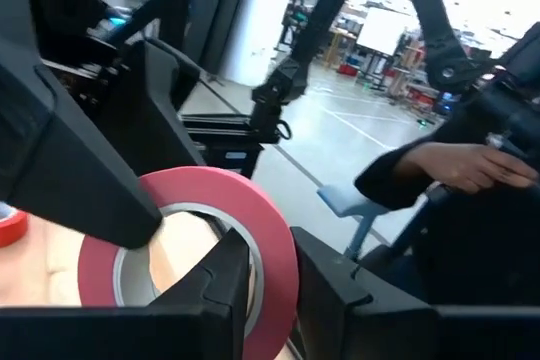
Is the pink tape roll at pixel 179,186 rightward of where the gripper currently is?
No.

